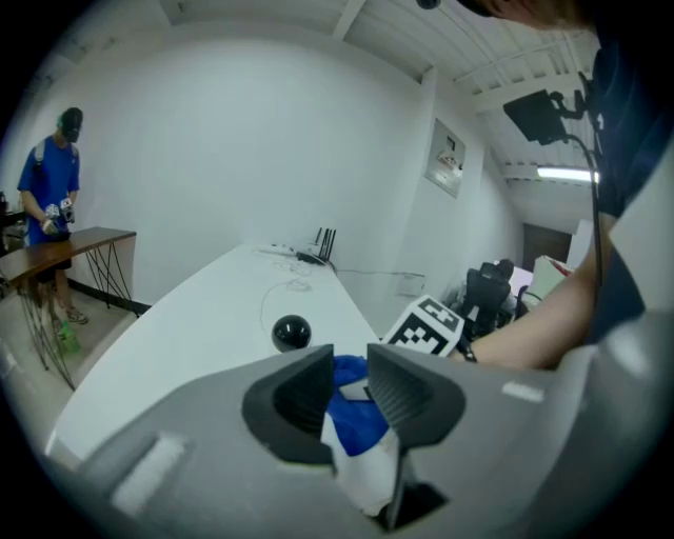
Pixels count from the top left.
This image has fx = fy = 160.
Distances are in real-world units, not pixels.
Please estimate how far pixel column 371, row 403 lies from pixel column 375, row 211. Roughly is fine.

Close to 118 cm.

Distance of pixel column 203, row 317 from the lens? Roughly is fine.

Its depth is about 29 cm.

Tell me the distance between pixel column 343, row 377 and pixel column 484, row 211. Roughly is fine.

Best guess: 216 cm.

how far is it pixel column 203, row 317 to pixel column 217, row 236
Roughly is fine.

About 83 cm.

depth check: pixel column 484, row 211 beyond pixel column 217, row 236? Write 1 for yes and 0 for no.

1

